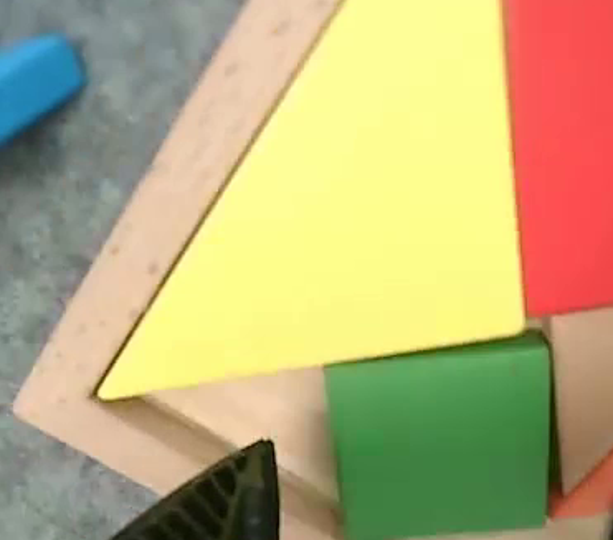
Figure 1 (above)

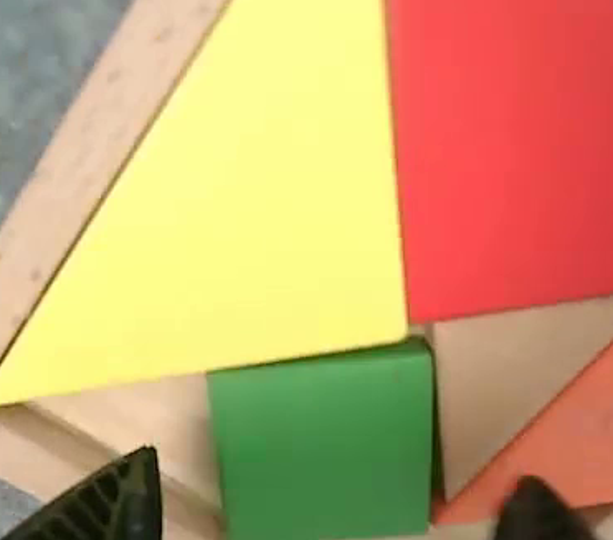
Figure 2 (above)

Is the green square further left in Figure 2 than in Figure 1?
yes
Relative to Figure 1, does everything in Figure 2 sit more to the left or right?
left
